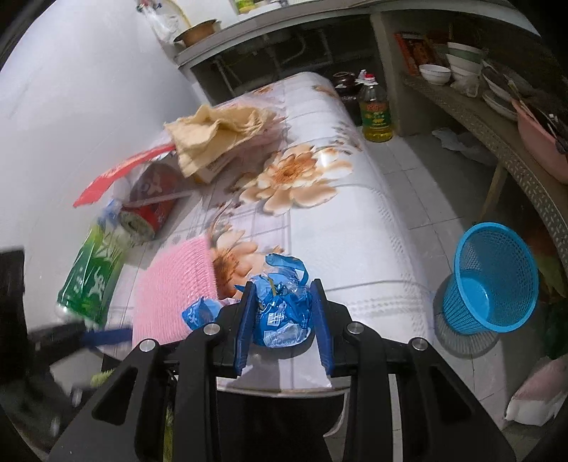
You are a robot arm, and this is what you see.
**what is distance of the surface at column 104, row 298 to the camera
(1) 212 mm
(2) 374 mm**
1

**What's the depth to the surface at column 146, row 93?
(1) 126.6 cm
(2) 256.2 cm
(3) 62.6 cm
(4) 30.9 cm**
3

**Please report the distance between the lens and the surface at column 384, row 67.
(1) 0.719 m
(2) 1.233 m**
1

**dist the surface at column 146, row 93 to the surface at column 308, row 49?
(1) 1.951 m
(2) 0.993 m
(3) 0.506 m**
2

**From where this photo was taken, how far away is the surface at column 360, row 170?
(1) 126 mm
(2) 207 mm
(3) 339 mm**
2

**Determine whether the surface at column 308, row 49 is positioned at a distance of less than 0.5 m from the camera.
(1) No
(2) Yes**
1

